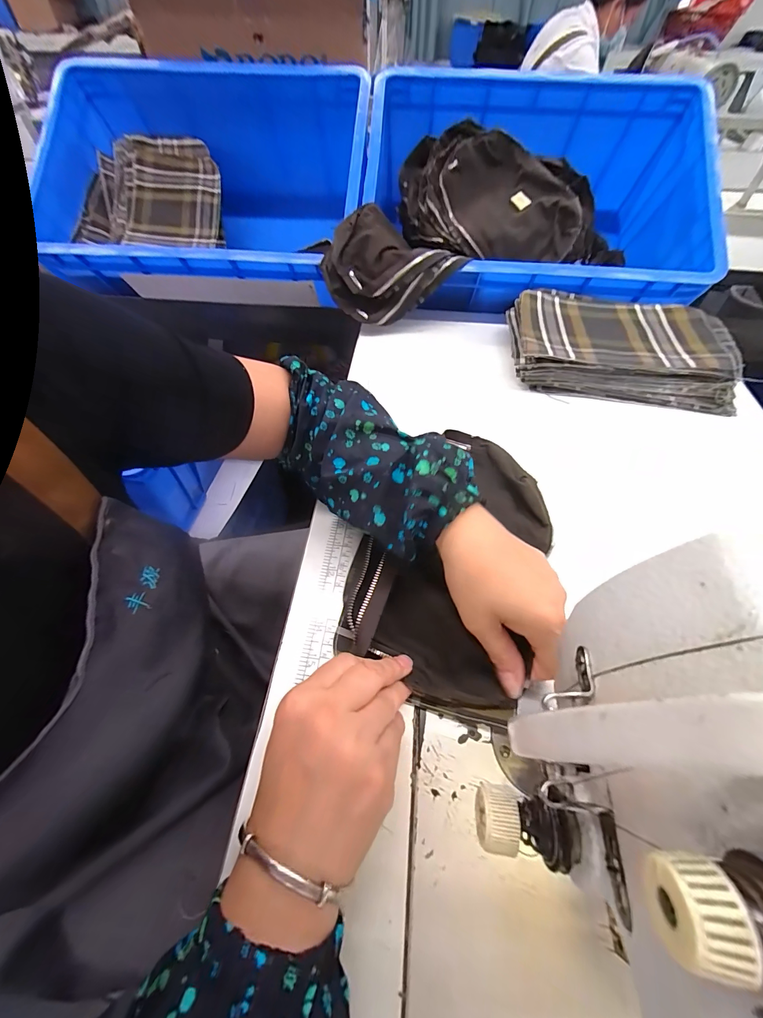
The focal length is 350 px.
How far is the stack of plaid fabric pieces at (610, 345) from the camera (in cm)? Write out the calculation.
Edge pixels: (510, 335), (742, 366)
Real size ≈ 32.4 cm
Size in pixels = √((742 - 510)² + (366 - 335)²) = 234 px
Depth = focal length · real size / size in pixels = 350 · 32.4 / 234 = 48.5 cm
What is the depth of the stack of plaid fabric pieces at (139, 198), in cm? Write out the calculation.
Edge pixels: (73, 235), (223, 235)
Real size ≈ 26.8 cm
Size in pixels = 223 - 73 = 150 px
Depth = focal length · real size / size in pixels = 350 · 26.8 / 150 = 62.5 cm
